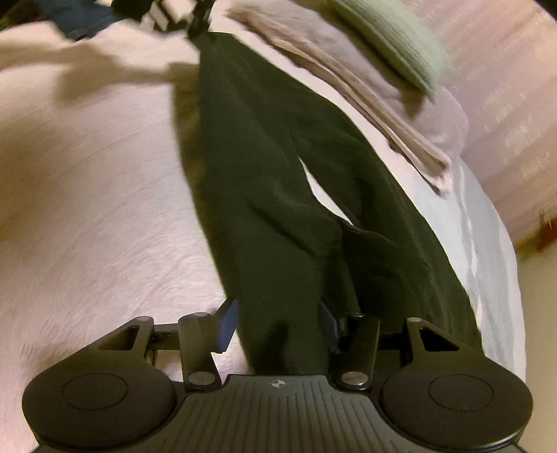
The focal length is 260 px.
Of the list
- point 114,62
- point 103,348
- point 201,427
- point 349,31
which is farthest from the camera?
point 349,31

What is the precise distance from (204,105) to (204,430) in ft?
0.892

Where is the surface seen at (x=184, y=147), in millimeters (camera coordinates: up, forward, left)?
(95, 232, 85)

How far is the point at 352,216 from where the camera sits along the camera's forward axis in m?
0.312

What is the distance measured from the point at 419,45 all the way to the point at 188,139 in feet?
1.904

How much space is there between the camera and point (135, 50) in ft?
0.863

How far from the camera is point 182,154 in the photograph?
22.6cm

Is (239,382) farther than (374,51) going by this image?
No

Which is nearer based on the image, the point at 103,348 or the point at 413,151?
the point at 103,348

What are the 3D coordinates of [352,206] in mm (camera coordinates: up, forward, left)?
(47, 319, -109)

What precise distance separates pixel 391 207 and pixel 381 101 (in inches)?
13.09

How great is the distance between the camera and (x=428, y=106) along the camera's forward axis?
467 mm

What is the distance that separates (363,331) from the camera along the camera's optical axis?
80 mm

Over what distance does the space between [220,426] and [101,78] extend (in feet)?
1.168

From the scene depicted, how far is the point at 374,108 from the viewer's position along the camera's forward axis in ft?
1.656

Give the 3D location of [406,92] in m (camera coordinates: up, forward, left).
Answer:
(0.354, 0.467, -0.322)

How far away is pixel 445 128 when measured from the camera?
0.481m

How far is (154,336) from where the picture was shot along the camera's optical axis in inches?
3.20

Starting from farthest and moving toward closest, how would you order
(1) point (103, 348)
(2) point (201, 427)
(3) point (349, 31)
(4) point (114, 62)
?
(3) point (349, 31) → (4) point (114, 62) → (1) point (103, 348) → (2) point (201, 427)

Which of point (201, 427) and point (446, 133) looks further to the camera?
point (446, 133)

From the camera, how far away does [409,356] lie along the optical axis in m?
0.063

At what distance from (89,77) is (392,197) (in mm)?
436

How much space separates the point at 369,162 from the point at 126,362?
1.233 ft
